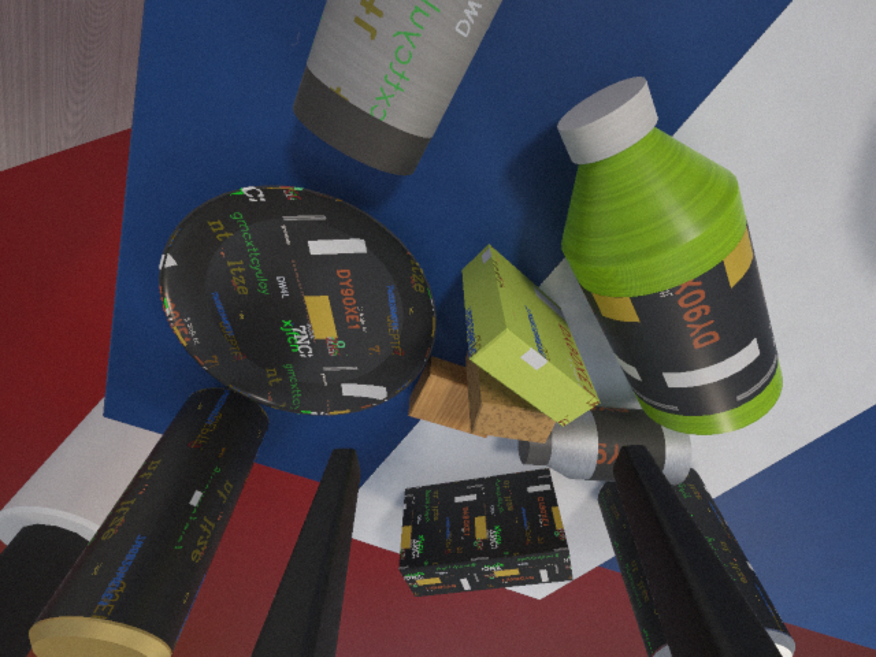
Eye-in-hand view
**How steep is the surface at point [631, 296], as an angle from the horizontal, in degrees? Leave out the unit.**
33

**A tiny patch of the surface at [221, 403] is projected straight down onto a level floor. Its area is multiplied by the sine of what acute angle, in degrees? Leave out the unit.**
0

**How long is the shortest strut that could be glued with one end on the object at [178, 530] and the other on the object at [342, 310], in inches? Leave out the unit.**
0.3

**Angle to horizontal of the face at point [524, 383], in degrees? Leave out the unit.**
0

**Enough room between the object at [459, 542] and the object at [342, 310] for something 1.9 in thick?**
Yes

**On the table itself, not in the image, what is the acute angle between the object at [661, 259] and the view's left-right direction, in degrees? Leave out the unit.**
58

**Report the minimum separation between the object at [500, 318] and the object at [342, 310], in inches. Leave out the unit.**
0.6

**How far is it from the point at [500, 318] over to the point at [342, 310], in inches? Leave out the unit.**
4.1

